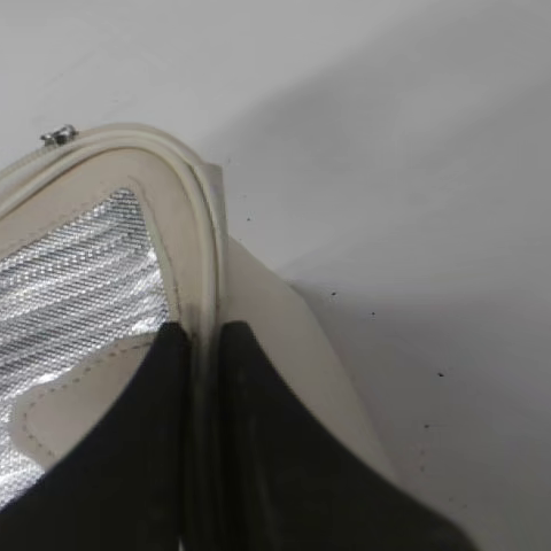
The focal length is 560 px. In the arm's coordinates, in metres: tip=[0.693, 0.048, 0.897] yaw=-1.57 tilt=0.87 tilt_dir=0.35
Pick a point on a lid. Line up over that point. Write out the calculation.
Lid: at (200, 344)
Where the gripper would land: (299, 414)
Offset right in the picture ≈ 0.003 m
Offset up in the picture ≈ 0.004 m
Picture right, in the arm's axes = (cos(yaw), sin(yaw)) = (cos(-1.57), sin(-1.57)) = (0.001, -1.000)
Picture up, in the arm's axes = (-sin(yaw), cos(yaw)) = (1.000, 0.001)
Move = offset right × picture right + offset up × picture up = 0.003 × (0.001, -1.000) + 0.004 × (1.000, 0.001) = (0.004, -0.003) m
New position = tip + move = (0.693, 0.048) + (0.004, -0.003) = (0.697, 0.045) m
Length of the move = √(0.004² + (-0.003)²) = 0.005 m
Lined up to begin with (within 0.02 m)? 0.005 < 0.02, so yes
